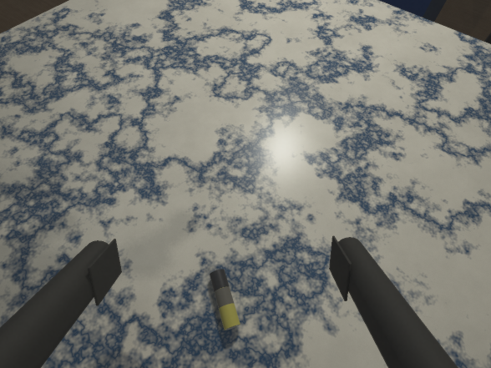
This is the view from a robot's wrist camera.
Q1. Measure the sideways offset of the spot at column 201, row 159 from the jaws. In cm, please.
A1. My estimate is 4.3 centimeters to the left.

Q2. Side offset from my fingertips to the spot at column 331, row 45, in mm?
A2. Just about 143 millimeters to the right.

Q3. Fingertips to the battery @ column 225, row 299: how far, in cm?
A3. The battery @ column 225, row 299 is 13.7 centimeters away.

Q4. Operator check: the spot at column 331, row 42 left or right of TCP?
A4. The answer is right.

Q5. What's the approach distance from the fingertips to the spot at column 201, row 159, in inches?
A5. It's 8.7 inches.

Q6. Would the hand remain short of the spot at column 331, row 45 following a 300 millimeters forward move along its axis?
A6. yes

